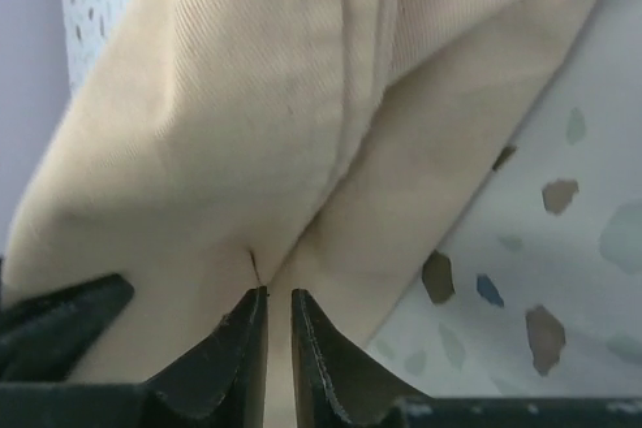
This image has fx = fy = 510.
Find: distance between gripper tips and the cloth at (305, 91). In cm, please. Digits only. 7.1
